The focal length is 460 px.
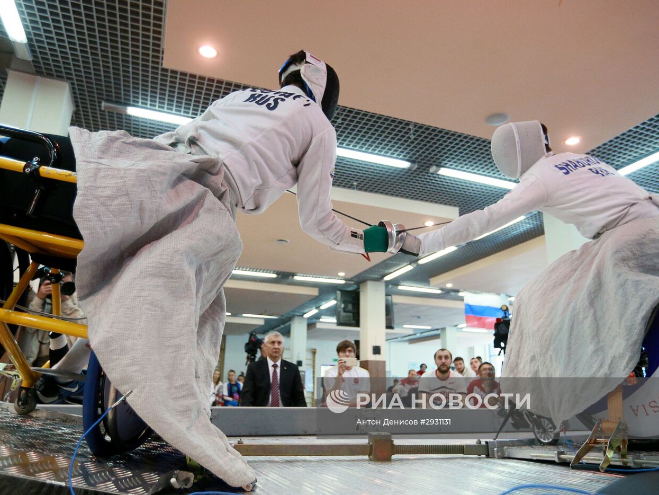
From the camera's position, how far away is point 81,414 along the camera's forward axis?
1.92m

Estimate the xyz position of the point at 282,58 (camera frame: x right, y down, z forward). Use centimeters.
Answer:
(-40, -161, 387)

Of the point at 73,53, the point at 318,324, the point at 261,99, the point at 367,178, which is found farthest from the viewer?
the point at 318,324

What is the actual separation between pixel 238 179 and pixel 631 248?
135 centimetres

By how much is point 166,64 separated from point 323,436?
10.9 feet

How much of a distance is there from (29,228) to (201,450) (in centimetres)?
77

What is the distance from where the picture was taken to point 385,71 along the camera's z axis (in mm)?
3971

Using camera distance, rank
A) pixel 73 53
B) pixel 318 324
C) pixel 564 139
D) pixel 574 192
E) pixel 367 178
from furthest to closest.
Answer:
pixel 318 324
pixel 367 178
pixel 564 139
pixel 73 53
pixel 574 192

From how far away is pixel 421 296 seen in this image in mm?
13577

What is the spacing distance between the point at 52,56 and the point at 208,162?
401 centimetres

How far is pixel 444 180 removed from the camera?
20.8ft

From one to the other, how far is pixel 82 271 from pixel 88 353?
88 cm

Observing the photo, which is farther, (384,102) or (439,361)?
(439,361)

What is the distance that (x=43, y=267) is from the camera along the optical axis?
158cm

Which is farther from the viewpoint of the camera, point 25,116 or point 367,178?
point 367,178

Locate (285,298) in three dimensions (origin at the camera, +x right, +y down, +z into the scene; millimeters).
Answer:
(-1276, 1460, 13117)

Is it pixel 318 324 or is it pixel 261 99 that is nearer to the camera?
pixel 261 99

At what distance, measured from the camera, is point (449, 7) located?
3257mm

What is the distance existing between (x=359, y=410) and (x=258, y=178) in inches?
51.9

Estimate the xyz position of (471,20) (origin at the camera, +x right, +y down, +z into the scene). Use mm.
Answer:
(1046, -1672, 3395)

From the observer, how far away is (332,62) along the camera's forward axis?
12.7 ft

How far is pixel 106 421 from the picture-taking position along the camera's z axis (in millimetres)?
1110

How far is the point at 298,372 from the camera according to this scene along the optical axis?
5.33 meters
